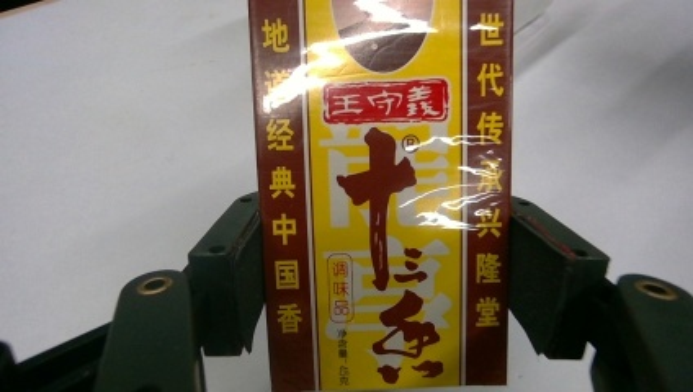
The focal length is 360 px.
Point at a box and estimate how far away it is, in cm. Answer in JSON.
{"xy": [383, 74], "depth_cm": 7.3}
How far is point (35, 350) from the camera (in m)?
0.145
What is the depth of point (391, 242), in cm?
7.6
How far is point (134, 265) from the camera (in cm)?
16.7
